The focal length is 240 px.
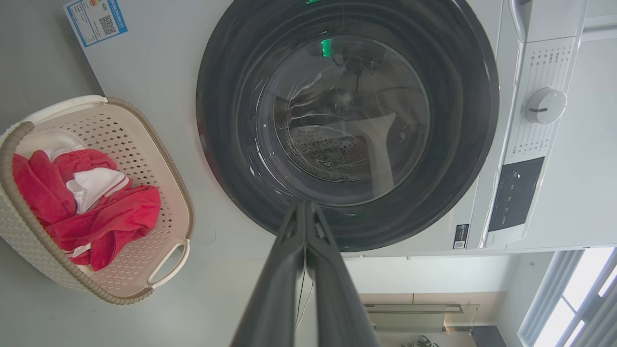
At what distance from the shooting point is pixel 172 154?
441 mm

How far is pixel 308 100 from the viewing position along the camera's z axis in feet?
1.368

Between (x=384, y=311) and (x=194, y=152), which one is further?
(x=384, y=311)

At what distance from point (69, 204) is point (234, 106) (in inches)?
10.51

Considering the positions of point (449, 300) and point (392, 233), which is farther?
point (449, 300)

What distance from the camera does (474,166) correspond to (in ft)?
1.128

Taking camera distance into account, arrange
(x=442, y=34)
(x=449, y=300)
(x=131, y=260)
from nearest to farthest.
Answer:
(x=442, y=34) < (x=131, y=260) < (x=449, y=300)

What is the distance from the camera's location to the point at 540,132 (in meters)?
0.345

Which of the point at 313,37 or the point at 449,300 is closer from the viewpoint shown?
the point at 313,37

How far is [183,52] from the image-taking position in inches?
14.12

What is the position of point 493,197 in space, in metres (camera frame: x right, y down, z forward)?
(0.322, 0.018, 0.405)

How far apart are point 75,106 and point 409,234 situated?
1.734 ft

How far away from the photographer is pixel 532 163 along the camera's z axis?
0.371m

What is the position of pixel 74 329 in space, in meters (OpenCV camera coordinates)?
(-0.385, 0.233, 0.361)

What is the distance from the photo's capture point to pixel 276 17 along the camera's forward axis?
0.310 metres

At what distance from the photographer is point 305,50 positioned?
36.1 centimetres

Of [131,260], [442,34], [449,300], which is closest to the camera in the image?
[442,34]

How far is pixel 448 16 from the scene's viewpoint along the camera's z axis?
0.277 metres

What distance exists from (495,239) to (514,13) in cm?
38.1

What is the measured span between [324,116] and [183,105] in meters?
0.246

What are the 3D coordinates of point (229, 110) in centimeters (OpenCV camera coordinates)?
(-12.5, -12.1, 36.6)

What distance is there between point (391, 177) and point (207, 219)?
1.281 feet

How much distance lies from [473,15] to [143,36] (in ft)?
1.524
